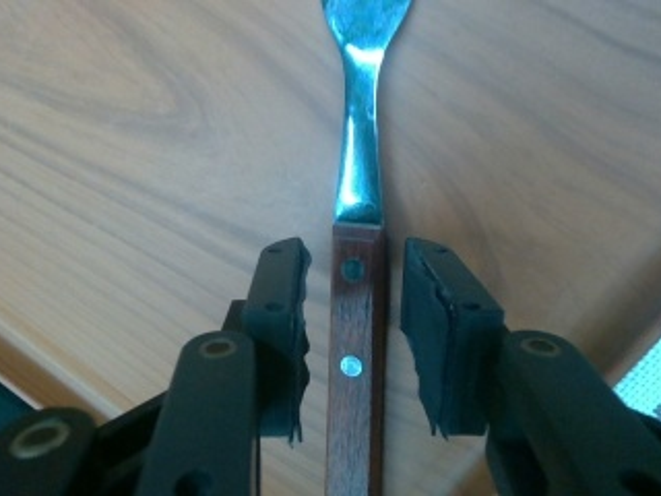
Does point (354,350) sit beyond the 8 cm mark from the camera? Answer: Yes
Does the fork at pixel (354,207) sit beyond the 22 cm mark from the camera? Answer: No
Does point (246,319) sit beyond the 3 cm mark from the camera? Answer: Yes
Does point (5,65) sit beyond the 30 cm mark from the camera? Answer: No
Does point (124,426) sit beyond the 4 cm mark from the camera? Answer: Yes
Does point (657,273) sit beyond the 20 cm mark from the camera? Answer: No
